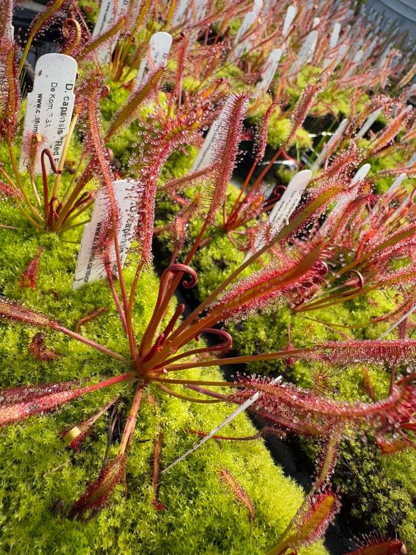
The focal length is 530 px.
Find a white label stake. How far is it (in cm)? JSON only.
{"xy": [219, 425], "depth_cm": 17.0}
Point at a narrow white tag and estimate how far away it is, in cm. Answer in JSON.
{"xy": [49, 107], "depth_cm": 20.5}
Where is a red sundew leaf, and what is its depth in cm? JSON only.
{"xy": [98, 153], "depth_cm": 16.8}
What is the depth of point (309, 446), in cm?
22.0
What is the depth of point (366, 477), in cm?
21.6
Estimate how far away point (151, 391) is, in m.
0.195
